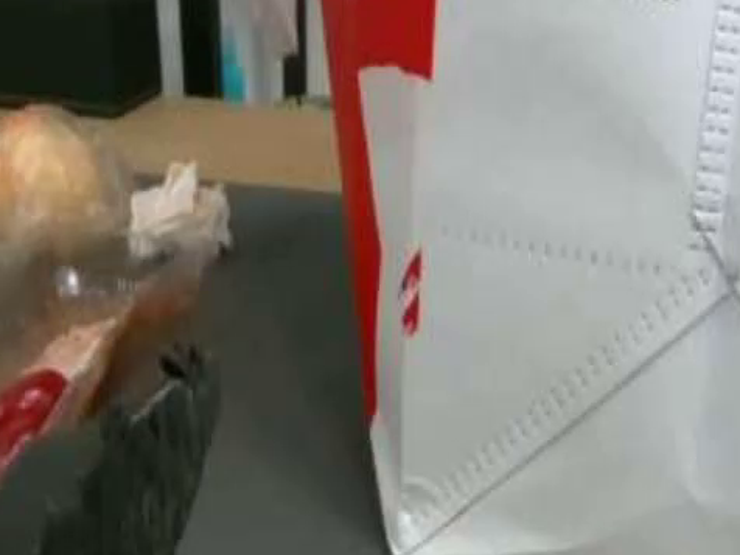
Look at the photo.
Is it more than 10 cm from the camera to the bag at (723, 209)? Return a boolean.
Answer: true
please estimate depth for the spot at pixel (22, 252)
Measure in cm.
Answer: around 43.9 cm
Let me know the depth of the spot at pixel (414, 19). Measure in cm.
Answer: around 24.7 cm
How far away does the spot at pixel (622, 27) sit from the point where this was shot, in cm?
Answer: around 22.4 cm
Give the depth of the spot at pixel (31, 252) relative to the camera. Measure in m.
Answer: around 0.450 m
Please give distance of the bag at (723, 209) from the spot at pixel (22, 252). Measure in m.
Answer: around 0.364 m
